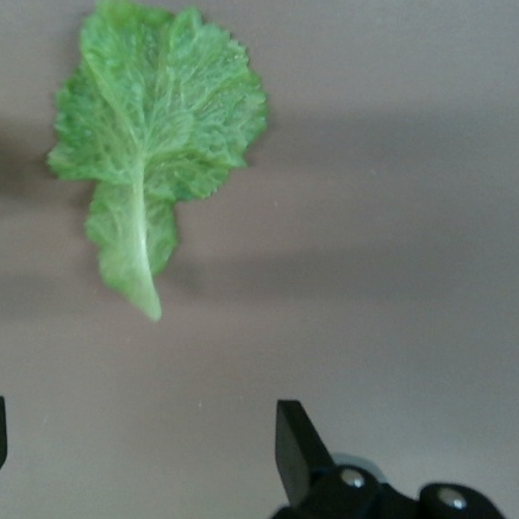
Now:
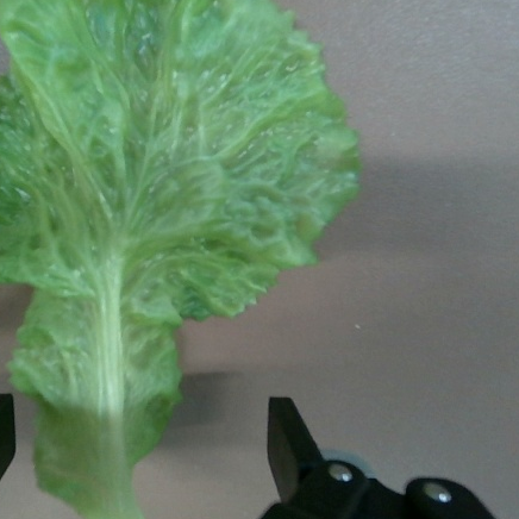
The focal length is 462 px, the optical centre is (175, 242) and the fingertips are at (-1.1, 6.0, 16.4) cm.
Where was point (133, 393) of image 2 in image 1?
[150, 237]
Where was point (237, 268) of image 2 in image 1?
[205, 170]
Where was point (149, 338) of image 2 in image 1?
[158, 209]
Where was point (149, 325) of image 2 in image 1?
[158, 201]
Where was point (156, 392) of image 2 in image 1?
[162, 237]
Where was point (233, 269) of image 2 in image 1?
[203, 171]
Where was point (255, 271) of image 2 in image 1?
[215, 172]
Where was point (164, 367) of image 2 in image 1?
[167, 225]
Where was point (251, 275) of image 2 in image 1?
[213, 174]
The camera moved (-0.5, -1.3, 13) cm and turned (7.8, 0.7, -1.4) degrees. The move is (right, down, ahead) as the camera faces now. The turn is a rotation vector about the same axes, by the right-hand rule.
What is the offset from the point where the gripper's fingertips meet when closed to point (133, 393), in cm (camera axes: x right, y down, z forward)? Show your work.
In image 1: (150, 237)
Lens distortion: small
Without the rotation = (150, 237) rotated by (-7.8, -0.7, 1.4) degrees = (143, 300)
Shift in y = 300 - 393 = -93 px
Pixels from centre = 300 - 242 = 58 px
Depth = (focal length * move down - pixels from centre * move ahead) / shift = (462 * (-1.3) - 58 * 13) / (-93) = (-600.6 - 754) / (-93) = -1354.6 / (-93) = 14.6 cm
Right of the camera = (x - centre x) * depth / focal length = (133 - 175) * 14.6 / 462 = -1.3 cm
Down from the camera = (y - centre y) * depth / focal length = (393 - 242) * 14.6 / 462 = 4.8 cm
From the fingertips = (right, down, depth) - fingertips = (-1.3, 4.8, 14.6) - (-1.1, 6.0, 16.4) = (-0.2, -1.2, -1.8) cm
Between the fingers? maybe
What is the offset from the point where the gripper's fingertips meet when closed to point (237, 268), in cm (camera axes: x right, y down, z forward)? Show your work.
In image 1: (205, 170)
Lens distortion: small
Without the rotation = (205, 170) rotated by (-7.8, -0.7, 1.4) degrees = (200, 234)
Shift in x = 200 - 237 = -37 px
Pixels from centre = 200 - 175 = 25 px
Depth = (focal length * move right - pixels from centre * move ahead) / shift = (462 * (-0.5) - 25 * 13) / (-37) = (-231 - 325) / (-37) = -556 / (-37) = 15.0 cm
Right of the camera = (x - centre x) * depth / focal length = (237 - 175) * 15.0 / 462 = 2.0 cm
Down from the camera = (y - centre y) * depth / focal length = (268 - 242) * 15.0 / 462 = 0.8 cm
From the fingertips = (right, down, depth) - fingertips = (2.0, 0.8, 15.0) - (-1.1, 6.0, 16.4) = (3.1, -5.2, -1.4) cm
Between the fingers? no
